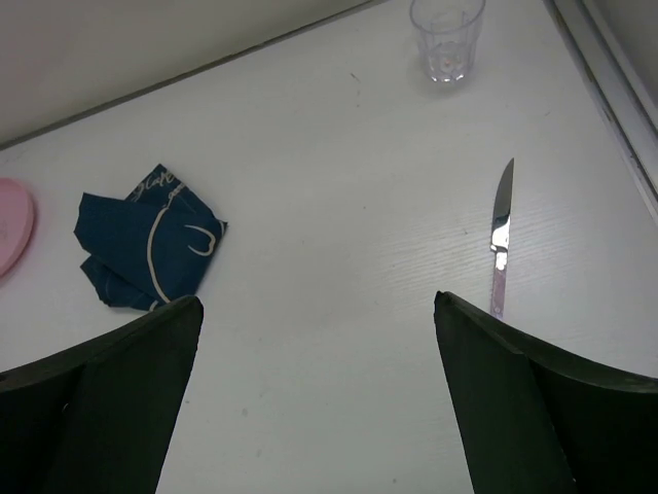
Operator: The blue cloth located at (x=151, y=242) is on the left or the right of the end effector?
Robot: left
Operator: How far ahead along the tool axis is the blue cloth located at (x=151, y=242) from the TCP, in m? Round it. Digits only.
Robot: 0.26
